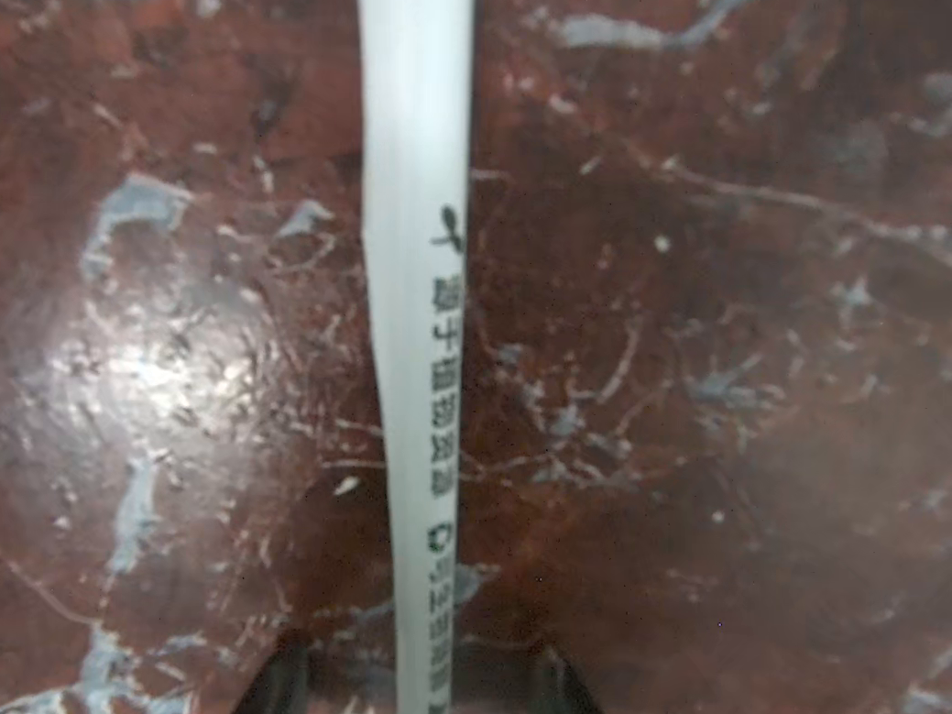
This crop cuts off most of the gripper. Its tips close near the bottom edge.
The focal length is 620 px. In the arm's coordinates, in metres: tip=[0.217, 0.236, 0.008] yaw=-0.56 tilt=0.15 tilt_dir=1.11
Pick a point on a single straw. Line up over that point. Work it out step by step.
Single straw: pixel (415, 76)
Going straight down, the gripper lands at: (415, 683)
Offset right in the picture ≈ -0.001 m
Offset up in the picture ≈ 0.082 m
Picture right, in the arm's axes = (cos(yaw), sin(yaw)) = (cos(-0.56), sin(-0.56)) = (0.847, -0.531)
Picture up, in the arm's axes = (-sin(yaw), cos(yaw)) = (0.531, 0.847)
Move = offset right * picture right + offset up * picture up = -0.001 * (0.847, -0.531) + 0.082 * (0.531, 0.847) = (0.043, 0.070) m
Target = tip + move = (0.217, 0.236) + (0.043, 0.070) = (0.260, 0.306) m
Length of the move = sqrt(0.043^2 + 0.070^2) = 0.082 m
Lined up before moving (within 0.02 m)? 0.082 >= 0.02, so no
